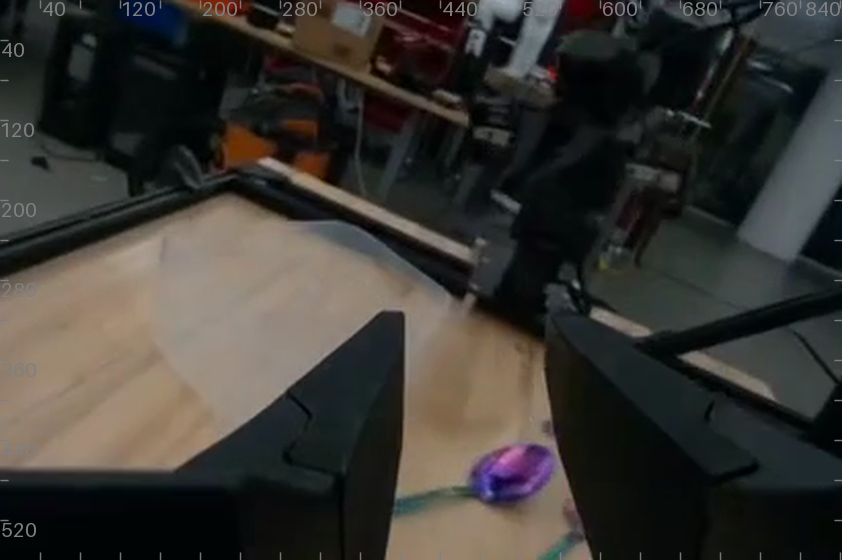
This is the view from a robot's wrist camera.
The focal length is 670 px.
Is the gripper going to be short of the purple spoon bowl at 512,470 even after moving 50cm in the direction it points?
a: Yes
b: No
b

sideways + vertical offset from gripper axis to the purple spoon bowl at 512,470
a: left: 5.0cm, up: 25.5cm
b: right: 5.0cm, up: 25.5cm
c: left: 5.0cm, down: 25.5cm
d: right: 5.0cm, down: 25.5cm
d

